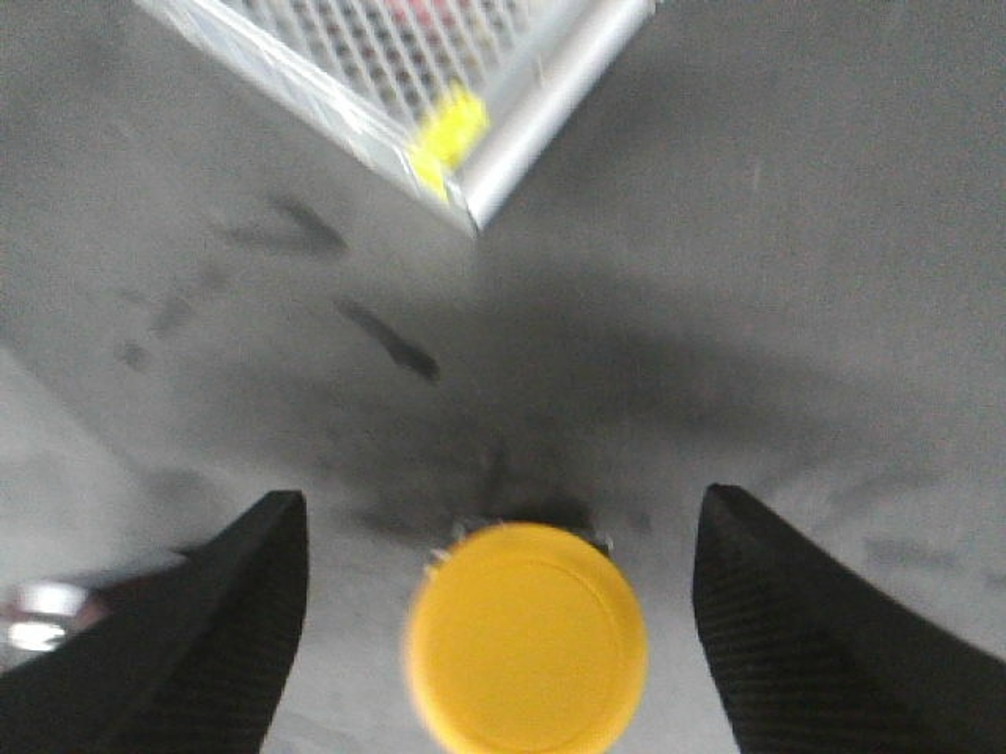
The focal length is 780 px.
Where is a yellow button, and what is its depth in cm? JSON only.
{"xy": [525, 635], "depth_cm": 12.5}
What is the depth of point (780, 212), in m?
0.212
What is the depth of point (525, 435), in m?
0.204
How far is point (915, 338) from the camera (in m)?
0.205
